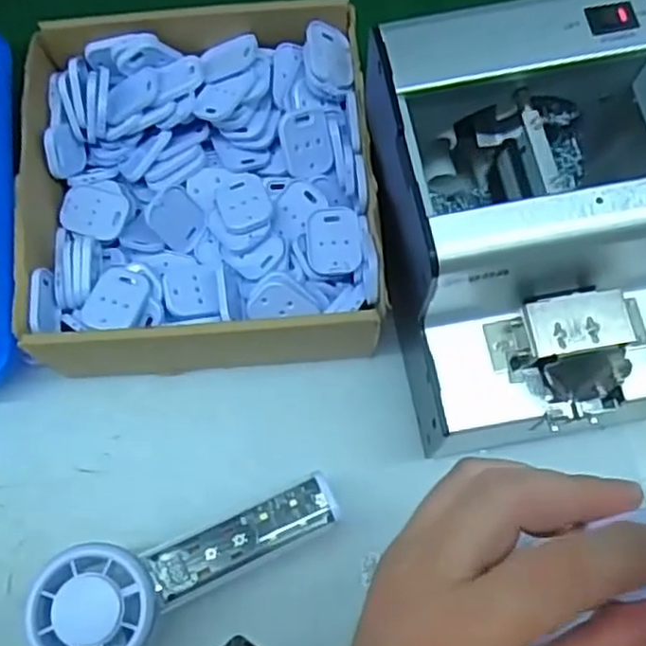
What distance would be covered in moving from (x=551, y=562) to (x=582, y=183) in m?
0.24

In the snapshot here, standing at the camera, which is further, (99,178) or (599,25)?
(99,178)

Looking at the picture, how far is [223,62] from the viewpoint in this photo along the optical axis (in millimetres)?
417

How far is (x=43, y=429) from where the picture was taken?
0.40m

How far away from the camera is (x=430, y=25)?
32.1cm

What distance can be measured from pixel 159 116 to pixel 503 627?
33.1cm

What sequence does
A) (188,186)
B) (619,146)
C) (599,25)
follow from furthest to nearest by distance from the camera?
(188,186), (619,146), (599,25)

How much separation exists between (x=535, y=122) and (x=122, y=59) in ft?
0.79

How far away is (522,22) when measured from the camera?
31.9cm

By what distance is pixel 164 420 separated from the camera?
16.07 inches

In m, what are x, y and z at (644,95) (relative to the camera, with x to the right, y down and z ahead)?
(0.146, -0.104, 0.329)

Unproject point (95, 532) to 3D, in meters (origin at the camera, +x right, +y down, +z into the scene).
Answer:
(-0.126, 0.116, 0.387)

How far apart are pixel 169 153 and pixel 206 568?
0.24 m

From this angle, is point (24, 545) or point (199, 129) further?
point (199, 129)

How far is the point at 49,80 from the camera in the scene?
42.2 centimetres

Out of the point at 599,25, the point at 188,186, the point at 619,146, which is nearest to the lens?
the point at 599,25

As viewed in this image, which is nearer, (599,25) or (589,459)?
(599,25)

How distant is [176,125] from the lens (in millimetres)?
421

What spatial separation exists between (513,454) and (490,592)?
193 millimetres

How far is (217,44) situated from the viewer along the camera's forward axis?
43.0 centimetres

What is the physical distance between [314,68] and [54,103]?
156 millimetres

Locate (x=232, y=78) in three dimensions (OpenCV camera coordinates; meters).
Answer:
(-0.053, -0.142, 0.414)

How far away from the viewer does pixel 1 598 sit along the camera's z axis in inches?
14.80
